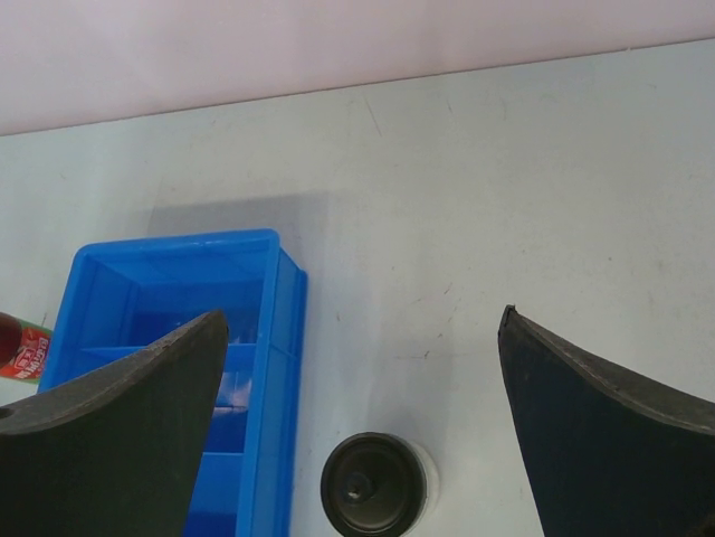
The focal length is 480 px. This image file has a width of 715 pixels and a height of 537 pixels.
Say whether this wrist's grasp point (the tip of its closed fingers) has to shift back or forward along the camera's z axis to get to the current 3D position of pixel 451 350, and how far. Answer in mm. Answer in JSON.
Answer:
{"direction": "forward", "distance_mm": 259}

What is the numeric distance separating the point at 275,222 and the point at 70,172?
0.300 metres

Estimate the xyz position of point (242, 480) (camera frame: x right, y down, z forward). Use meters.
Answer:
(-0.077, 0.142, 0.323)

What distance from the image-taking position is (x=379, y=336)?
428 millimetres

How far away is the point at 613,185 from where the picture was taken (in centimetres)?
43.0

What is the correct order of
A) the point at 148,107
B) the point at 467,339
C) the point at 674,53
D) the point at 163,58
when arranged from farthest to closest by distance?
1. the point at 148,107
2. the point at 163,58
3. the point at 674,53
4. the point at 467,339

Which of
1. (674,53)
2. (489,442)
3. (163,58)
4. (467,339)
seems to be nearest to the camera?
(489,442)

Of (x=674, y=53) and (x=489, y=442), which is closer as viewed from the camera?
(x=489, y=442)

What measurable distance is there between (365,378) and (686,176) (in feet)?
1.096

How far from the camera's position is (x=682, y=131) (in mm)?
434

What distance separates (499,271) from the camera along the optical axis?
1.393 feet

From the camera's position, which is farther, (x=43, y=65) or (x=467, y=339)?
(x=43, y=65)

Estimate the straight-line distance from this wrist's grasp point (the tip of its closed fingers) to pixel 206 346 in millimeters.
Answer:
46

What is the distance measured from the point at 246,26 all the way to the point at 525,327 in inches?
18.65

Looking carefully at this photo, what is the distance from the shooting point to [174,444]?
10.8 cm

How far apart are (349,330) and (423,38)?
1.000ft

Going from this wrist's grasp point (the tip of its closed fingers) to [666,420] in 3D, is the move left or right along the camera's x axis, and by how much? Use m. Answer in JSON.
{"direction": "right", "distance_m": 0.045}

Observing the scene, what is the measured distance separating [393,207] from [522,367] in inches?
14.13

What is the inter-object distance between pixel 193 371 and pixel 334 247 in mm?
358

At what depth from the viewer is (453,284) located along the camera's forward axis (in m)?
0.430

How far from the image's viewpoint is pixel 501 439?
373 millimetres

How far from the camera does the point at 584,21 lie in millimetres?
461

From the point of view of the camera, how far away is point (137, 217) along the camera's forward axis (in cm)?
54.8

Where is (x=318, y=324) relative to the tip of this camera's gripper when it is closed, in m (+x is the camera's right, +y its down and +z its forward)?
(-0.036, 0.035, 0.297)

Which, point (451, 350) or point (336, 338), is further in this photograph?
point (336, 338)

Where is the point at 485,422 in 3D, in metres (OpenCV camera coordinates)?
(0.102, 0.122, 0.380)

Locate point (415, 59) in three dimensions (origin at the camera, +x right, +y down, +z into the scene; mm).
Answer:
(62, -224, 516)
